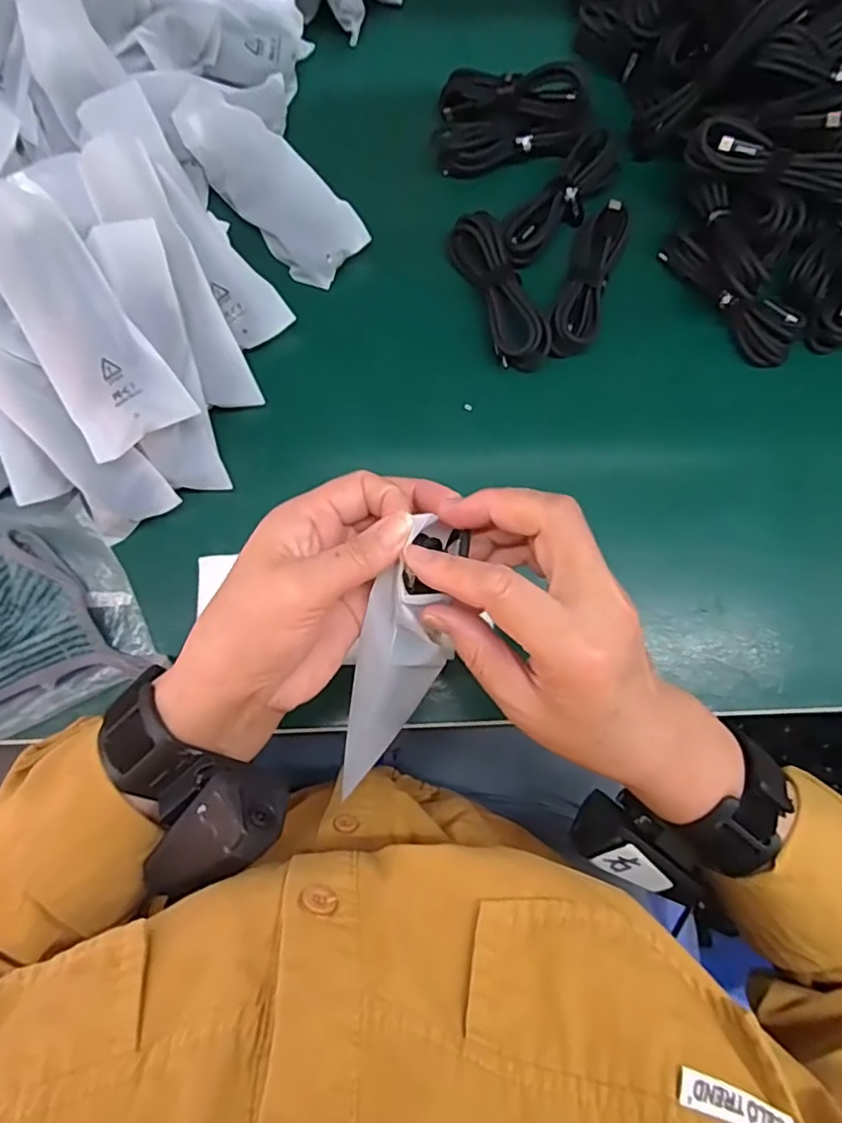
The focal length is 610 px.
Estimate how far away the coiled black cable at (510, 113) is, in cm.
41.6
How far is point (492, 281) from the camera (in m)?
0.399
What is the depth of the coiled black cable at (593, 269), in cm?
41.4
